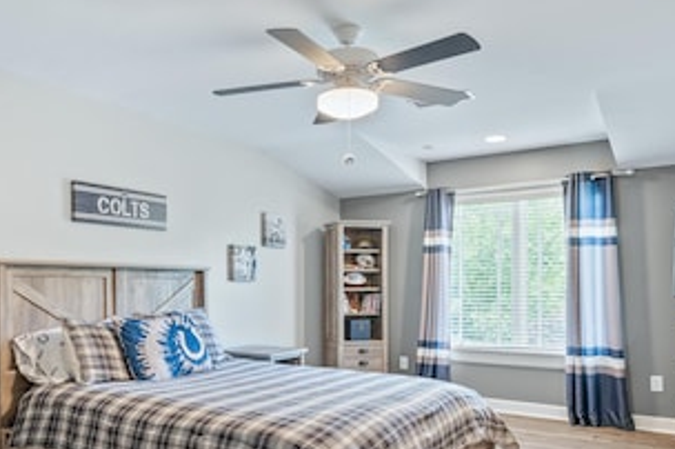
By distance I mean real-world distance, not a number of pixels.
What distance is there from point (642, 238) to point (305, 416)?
388 cm

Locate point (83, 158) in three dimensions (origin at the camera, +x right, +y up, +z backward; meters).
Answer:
(-1.66, 0.41, -3.77)

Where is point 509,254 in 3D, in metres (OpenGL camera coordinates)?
(1.58, -0.32, -5.75)

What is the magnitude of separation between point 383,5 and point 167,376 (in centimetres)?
224

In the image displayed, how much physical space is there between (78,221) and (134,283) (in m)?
0.57

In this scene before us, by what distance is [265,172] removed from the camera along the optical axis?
5.45m

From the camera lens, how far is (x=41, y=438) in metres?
2.80

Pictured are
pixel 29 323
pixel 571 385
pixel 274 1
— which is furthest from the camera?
pixel 571 385

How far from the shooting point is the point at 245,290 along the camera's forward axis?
5.09 meters

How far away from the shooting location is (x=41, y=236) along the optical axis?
11.3 ft

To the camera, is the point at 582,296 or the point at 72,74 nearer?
the point at 72,74

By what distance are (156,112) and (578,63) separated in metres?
2.69

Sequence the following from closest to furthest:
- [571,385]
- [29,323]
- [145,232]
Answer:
[29,323], [145,232], [571,385]

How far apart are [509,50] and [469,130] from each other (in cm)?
157

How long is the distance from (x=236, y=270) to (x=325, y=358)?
1.56m

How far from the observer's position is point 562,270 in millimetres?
5467

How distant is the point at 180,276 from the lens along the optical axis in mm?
4381

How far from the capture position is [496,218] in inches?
230

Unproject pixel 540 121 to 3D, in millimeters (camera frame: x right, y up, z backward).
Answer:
(1473, 728, -4701)

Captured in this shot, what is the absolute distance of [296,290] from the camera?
575cm

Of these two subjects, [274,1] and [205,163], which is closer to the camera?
[274,1]

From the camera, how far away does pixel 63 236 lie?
141 inches
